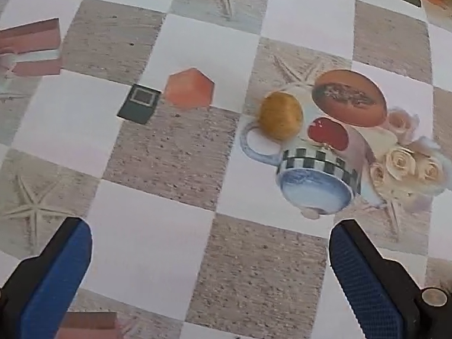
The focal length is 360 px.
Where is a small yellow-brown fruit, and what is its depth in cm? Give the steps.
Pixel: (279, 114)
Edge pixels: (272, 140), (288, 94)
Span in pixels = √((288 - 272)² + (140 - 94)²) = 49 px
Physical span ≈ 2.8 cm
Distance = focal length × physical span / span in pixels = 360 × 2.8 / 49 = 20.6 cm
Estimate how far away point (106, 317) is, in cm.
16.6
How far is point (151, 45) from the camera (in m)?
0.24
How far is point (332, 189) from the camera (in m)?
0.20
